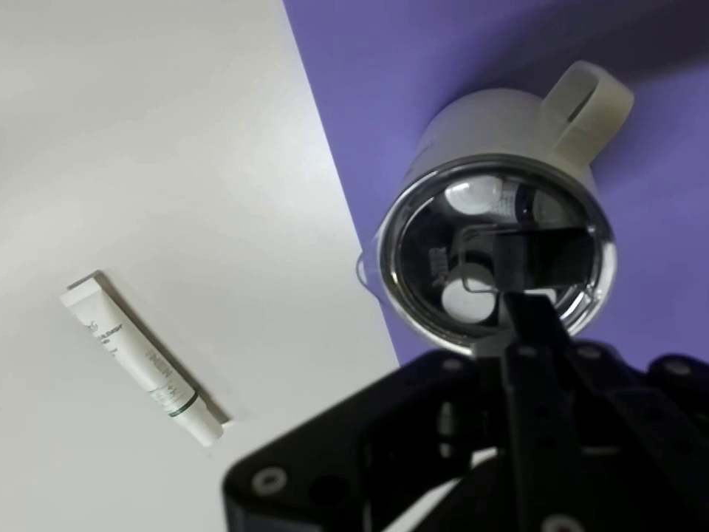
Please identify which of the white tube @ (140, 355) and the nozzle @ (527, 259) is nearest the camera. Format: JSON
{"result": "nozzle"}
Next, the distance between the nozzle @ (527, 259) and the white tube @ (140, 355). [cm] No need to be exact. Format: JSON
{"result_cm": 29}
